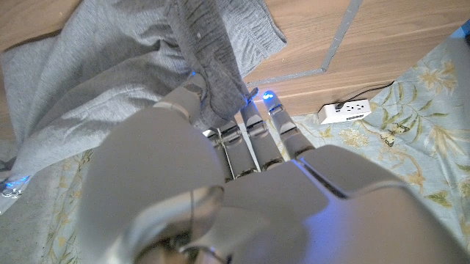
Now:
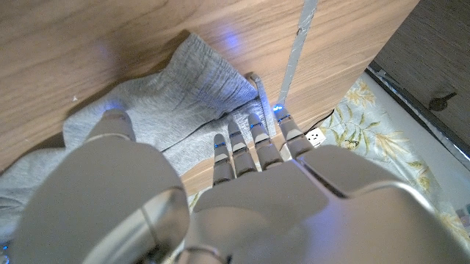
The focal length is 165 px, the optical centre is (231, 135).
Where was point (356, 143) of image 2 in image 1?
[406, 129]
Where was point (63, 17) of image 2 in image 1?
out of view
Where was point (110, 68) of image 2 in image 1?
out of view
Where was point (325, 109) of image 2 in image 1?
[382, 78]
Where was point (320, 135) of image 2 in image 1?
[367, 107]
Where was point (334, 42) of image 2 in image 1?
out of view
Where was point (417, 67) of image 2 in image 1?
out of view
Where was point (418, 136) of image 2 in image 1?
out of view
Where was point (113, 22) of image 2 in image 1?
out of view
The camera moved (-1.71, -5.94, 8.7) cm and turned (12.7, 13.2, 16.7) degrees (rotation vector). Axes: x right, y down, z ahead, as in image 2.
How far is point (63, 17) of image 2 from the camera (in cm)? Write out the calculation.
Match in image 1: out of view, so can't triangulate
Depth ~ 10.5 cm
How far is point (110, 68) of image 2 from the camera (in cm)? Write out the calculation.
Match in image 1: out of view, so can't triangulate
Depth ~ 14.0 cm
